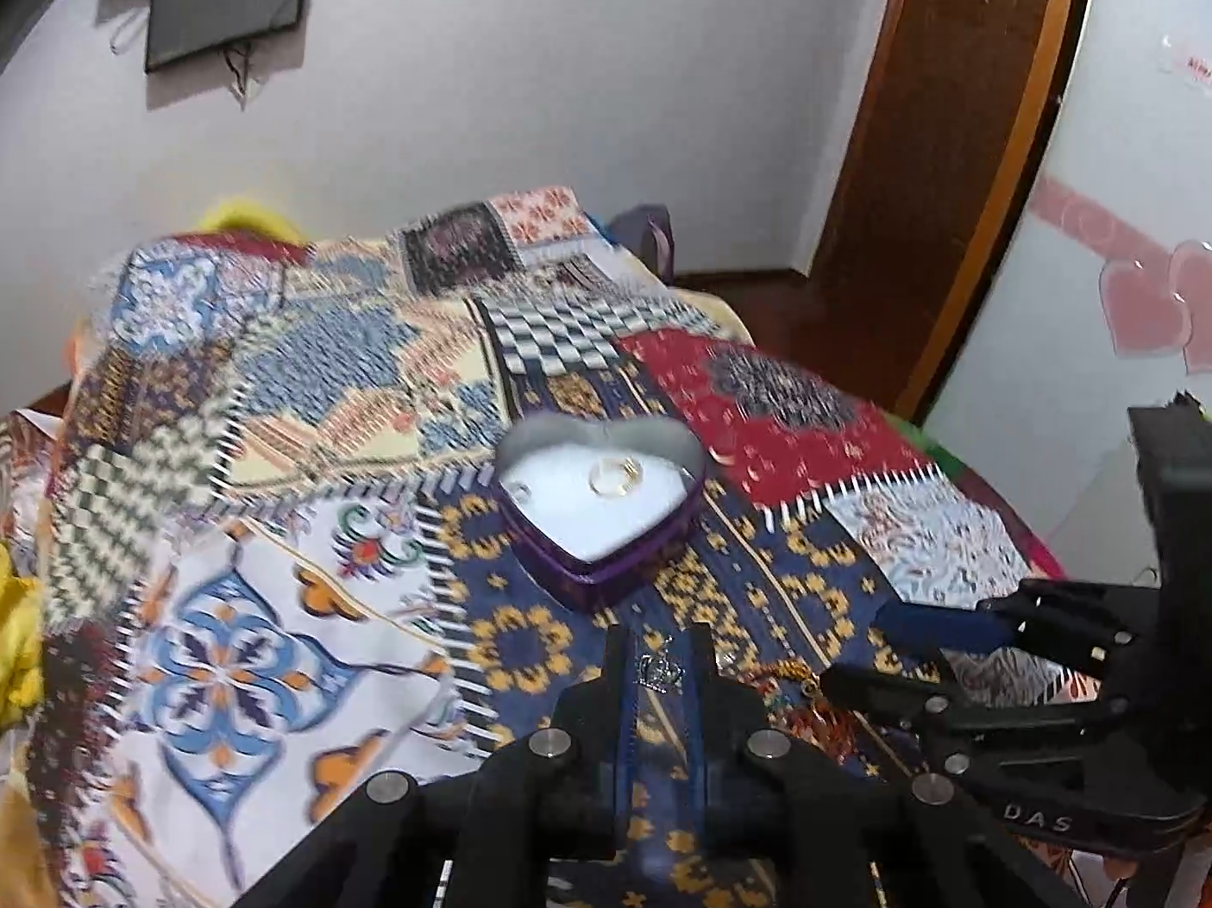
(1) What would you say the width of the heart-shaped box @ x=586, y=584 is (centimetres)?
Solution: 8.4 cm.
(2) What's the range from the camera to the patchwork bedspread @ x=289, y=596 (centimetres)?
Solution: 18.3 cm.
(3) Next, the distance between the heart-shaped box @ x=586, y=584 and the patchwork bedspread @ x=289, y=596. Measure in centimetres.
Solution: 13.1 cm.
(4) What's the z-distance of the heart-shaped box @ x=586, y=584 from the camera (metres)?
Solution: 0.204 m.
